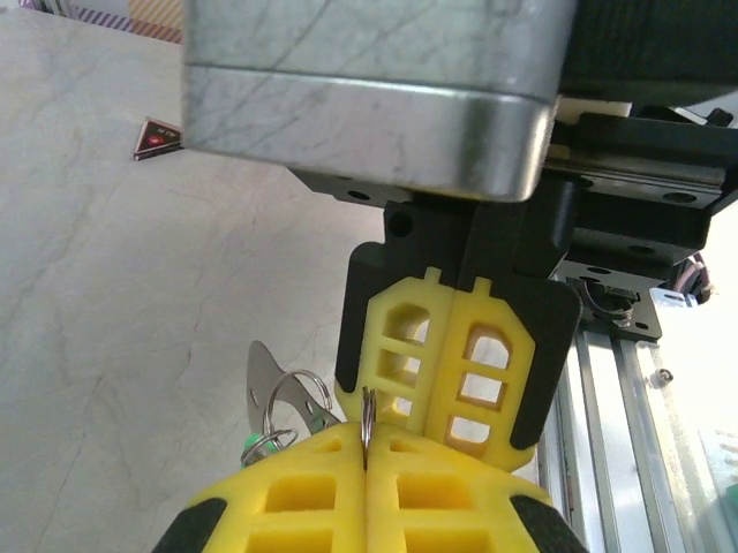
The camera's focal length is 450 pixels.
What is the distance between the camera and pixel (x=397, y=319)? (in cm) Approximately 11.1 cm.
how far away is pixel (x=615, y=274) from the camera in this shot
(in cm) Approximately 13.0 cm.
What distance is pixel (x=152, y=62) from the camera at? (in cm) Approximately 56.6 cm.
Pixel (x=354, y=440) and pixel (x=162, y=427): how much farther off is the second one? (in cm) Approximately 18.4 cm.
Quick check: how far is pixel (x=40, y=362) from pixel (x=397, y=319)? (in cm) Approximately 27.6 cm.
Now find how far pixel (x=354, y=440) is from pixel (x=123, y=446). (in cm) Approximately 23.0 cm.
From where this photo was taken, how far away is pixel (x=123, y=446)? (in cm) Approximately 25.6 cm.
